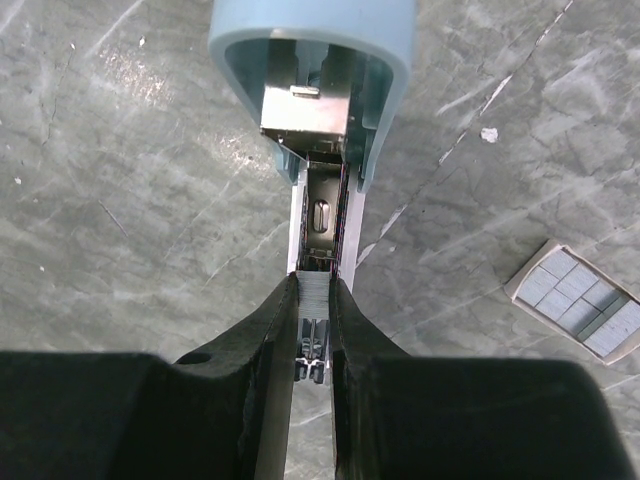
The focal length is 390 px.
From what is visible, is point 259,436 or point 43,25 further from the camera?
point 43,25

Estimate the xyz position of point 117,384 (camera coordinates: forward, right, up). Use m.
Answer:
(0.032, -0.017, -0.012)

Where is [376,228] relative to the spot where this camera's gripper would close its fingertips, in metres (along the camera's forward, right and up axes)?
(0.023, 0.027, 0.023)

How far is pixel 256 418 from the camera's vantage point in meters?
0.06

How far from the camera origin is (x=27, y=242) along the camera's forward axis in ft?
0.62

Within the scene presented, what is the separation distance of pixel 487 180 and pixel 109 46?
162 millimetres

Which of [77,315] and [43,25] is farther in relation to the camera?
[77,315]

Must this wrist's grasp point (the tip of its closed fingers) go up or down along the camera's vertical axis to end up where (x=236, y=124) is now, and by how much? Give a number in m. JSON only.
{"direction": "up", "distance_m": 0.065}

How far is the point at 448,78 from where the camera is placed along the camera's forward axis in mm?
150

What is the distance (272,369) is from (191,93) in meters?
0.13

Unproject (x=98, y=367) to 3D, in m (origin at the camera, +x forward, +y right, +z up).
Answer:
(0.033, -0.020, -0.011)

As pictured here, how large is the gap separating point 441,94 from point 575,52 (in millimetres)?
49

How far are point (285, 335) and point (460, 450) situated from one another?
0.07 metres

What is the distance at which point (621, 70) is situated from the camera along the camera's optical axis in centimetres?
14.4

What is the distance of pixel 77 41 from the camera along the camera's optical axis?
15.7cm

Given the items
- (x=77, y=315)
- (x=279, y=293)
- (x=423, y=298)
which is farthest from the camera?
(x=77, y=315)

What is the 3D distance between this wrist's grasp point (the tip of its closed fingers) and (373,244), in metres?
0.04

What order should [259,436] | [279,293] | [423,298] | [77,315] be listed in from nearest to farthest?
[259,436] → [279,293] → [423,298] → [77,315]

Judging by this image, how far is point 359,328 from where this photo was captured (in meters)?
0.09

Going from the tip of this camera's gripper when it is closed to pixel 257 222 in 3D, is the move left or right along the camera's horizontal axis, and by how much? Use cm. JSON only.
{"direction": "left", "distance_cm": 2.6}

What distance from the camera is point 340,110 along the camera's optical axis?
6.3 cm

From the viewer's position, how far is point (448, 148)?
159 millimetres

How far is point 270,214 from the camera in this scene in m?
0.17

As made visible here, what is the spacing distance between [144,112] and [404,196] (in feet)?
0.38

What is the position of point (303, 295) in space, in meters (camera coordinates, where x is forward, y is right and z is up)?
(0.152, -0.009, -0.022)

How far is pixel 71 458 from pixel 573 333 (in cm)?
19.8

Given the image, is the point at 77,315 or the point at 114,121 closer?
the point at 114,121
